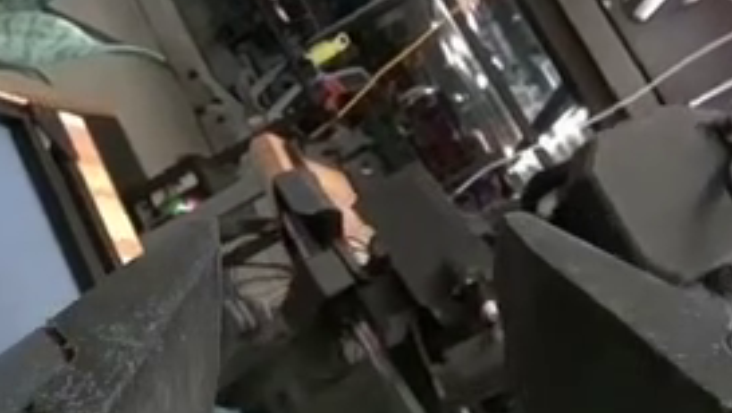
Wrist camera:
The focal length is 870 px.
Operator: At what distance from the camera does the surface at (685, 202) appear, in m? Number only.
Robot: 0.328
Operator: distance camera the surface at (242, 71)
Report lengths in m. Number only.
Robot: 4.174
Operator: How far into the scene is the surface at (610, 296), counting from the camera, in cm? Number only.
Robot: 8.5
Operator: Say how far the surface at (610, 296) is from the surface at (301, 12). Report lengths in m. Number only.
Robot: 4.160
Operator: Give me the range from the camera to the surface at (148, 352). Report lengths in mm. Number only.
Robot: 70
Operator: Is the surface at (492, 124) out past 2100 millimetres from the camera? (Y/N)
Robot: Y
